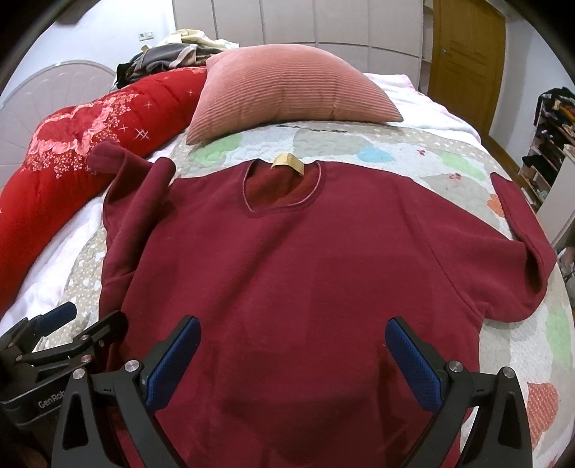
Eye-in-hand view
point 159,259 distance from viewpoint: 17 cm.
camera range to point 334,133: 33 cm.
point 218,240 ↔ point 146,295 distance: 8 cm.
